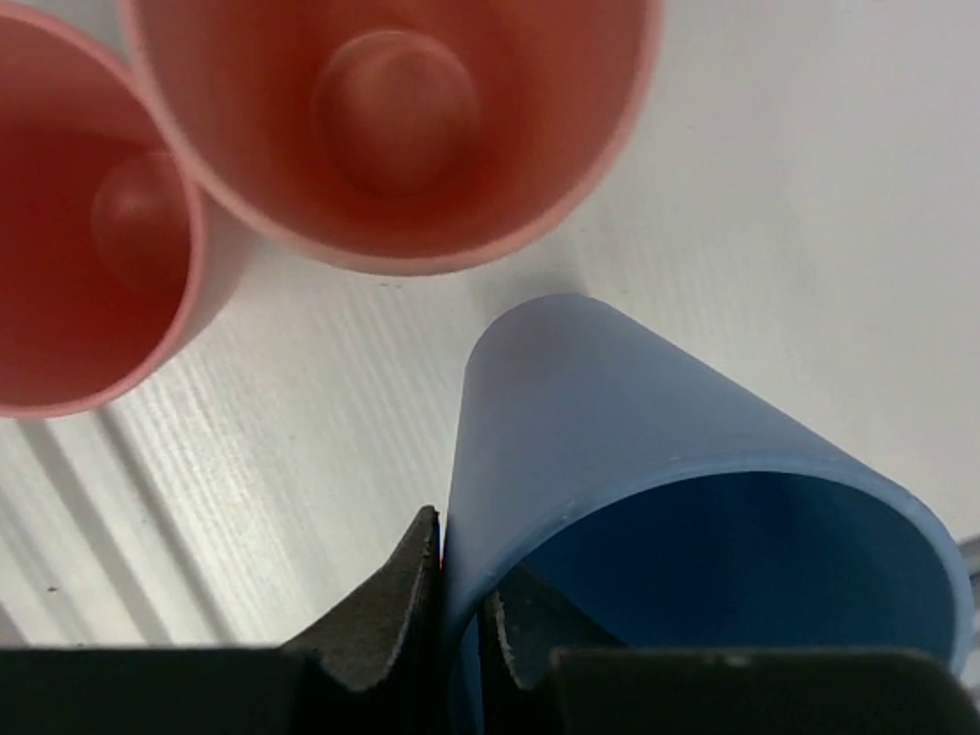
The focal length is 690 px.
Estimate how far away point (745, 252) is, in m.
0.255
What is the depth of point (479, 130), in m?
0.226
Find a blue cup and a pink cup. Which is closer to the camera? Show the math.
Blue cup: pixel (681, 509), depth ≈ 17.9 cm
Pink cup: pixel (391, 136), depth ≈ 22.8 cm
Depths: 17.9 < 22.8
Closer to the camera: blue cup
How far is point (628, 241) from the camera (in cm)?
24.9
